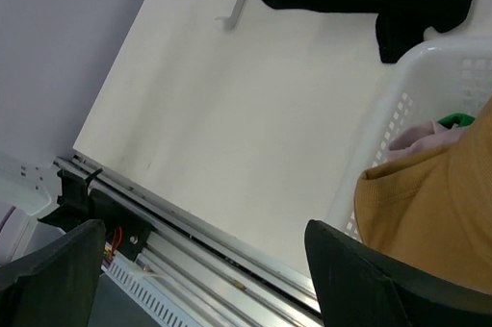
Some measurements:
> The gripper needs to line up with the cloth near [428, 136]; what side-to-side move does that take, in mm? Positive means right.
198
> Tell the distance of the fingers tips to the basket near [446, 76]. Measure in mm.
309
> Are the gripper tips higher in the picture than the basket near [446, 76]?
no
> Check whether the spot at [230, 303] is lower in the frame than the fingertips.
yes
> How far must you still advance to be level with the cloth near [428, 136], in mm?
159
